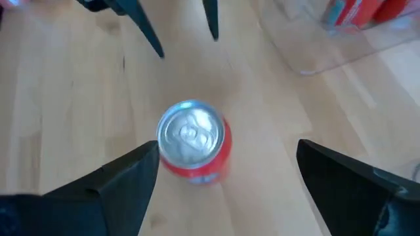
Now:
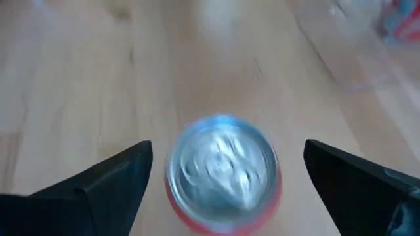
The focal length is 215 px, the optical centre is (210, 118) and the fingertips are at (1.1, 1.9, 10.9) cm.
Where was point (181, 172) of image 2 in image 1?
[164, 140]
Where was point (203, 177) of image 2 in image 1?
[178, 140]
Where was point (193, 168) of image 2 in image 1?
[172, 136]
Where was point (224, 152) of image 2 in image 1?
[191, 124]
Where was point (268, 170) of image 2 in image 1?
[219, 131]
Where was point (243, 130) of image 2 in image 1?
[203, 109]
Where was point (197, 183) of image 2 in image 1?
[174, 144]
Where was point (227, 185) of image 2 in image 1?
[193, 142]
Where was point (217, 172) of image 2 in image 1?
[187, 136]
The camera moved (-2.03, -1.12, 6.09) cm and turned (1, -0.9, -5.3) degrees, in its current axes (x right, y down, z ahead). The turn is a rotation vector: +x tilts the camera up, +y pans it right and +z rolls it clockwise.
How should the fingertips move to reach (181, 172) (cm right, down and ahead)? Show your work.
Match in image 1: (164, 140)
Lens distortion: small
With the camera's turn undone = (164, 140) rotated by (-1, 0.9, 5.3) degrees = (165, 140)
Parallax in y = 140 − 172 = -32 px
Pixels from centre = 140 − 118 = 22 px
Depth = (focal length × move down − pixels from centre × move ahead) / parallax = (215 × (-1.12) − 22 × 6.09) / (-32) = (-240.8 − 133.98) / (-32) = -374.78 / (-32) = 11.7 cm
Right of the camera = (x − centre x) × depth / focal length = (181 − 210) × 11.7 / 215 = -1.6 cm
Down from the camera = (y − centre y) × depth / focal length = (172 − 118) × 11.7 / 215 = 2.9 cm
From the fingertips = (right, down, depth) − fingertips = (-1.6, 2.9, 11.7) − (1.1, 1.9, 10.9) = (-2.7, 1.0, 0.8) cm
Between the fingers? maybe
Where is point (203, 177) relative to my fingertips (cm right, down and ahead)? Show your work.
Match in image 1: (178, 140)
Lens distortion: small
With the camera's turn undone = (178, 140) rotated by (-1, 0.9, 5.3) degrees = (179, 141)
Parallax in y = 141 − 177 = -36 px
Pixels from centre = 141 − 118 = 23 px
Depth = (focal length × move down − pixels from centre × move ahead) / parallax = (215 × (-1.12) − 23 × 6.09) / (-36) = (-240.8 − 140.07) / (-36) = -380.87 / (-36) = 10.6 cm
Right of the camera = (x − centre x) × depth / focal length = (203 − 210) × 10.6 / 215 = -0.3 cm
Down from the camera = (y − centre y) × depth / focal length = (177 − 118) × 10.6 / 215 = 2.9 cm
From the fingertips = (right, down, depth) − fingertips = (-0.3, 2.9, 10.6) − (1.1, 1.9, 10.9) = (-1.4, 1.0, -0.3) cm
Between the fingers? yes
